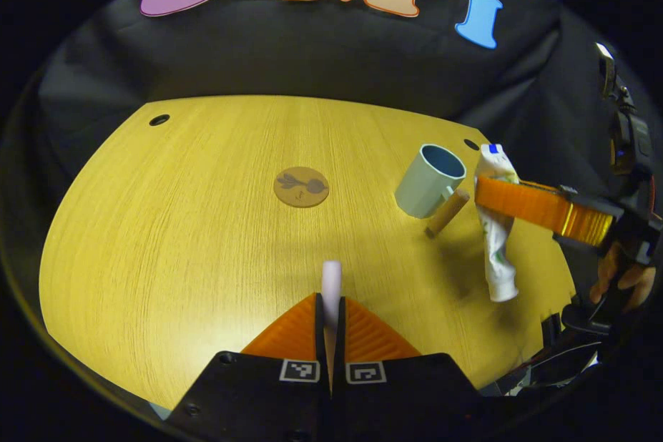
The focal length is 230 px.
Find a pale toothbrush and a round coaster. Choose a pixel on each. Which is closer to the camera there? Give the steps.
Pale toothbrush: pixel (331, 280), depth ≈ 14.2 cm
Round coaster: pixel (301, 187), depth ≈ 33.8 cm
Compare the depths: 14.2 < 33.8
Answer: pale toothbrush
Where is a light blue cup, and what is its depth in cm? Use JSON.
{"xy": [428, 179], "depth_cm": 28.6}
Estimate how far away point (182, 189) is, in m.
0.289
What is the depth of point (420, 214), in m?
0.335
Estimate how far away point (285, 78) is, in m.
0.483
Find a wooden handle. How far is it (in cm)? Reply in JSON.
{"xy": [446, 212], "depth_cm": 27.2}
